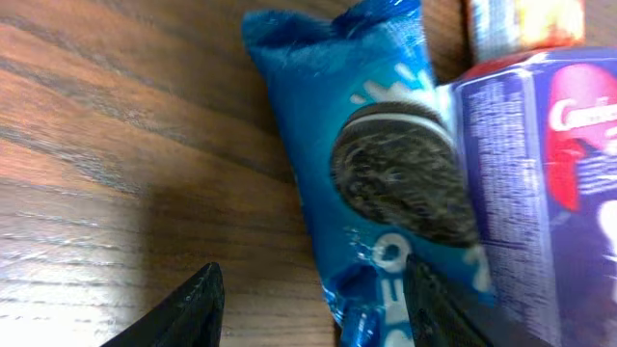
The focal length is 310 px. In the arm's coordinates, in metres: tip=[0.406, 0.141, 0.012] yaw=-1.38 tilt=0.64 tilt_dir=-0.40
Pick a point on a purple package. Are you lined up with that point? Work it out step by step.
Purple package: at (534, 105)
Going straight down, the gripper lands at: (283, 272)
Error right in the image: about 0.055 m
Error up in the image: about 0.053 m
Image right, in the arm's axes = (cos(yaw), sin(yaw)) = (cos(-1.38), sin(-1.38)) = (0.190, -0.982)
Image up, in the arm's axes = (-sin(yaw), cos(yaw)) = (0.982, 0.190)
Move = error right * image right + error up * image up = 0.055 * (0.190, -0.982) + 0.053 * (0.982, 0.190) = (0.062, -0.044) m
Goal = tip + move = (0.406, 0.141) + (0.062, -0.044) = (0.468, 0.097) m
Distance to move = sqrt(0.062^2 + (-0.044)^2) = 0.076 m
Lined up (within 0.02 m)? 0.076 >= 0.02, so no
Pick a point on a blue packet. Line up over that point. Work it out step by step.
Blue packet: at (367, 131)
Going straight down, the gripper lands at: (283, 272)
Error right in the image: about 0.012 m
Error up in the image: about 0.045 m
Image right, in the arm's axes = (cos(yaw), sin(yaw)) = (cos(-1.38), sin(-1.38)) = (0.190, -0.982)
Image up, in the arm's axes = (-sin(yaw), cos(yaw)) = (0.982, 0.190)
Move = error right * image right + error up * image up = 0.012 * (0.190, -0.982) + 0.045 * (0.982, 0.190) = (0.046, -0.003) m
Goal = tip + move = (0.406, 0.141) + (0.046, -0.003) = (0.452, 0.138) m
Distance to move = sqrt(0.046^2 + (-0.003)^2) = 0.046 m
Lined up before the move (within 0.02 m)? 0.046 >= 0.02, so no
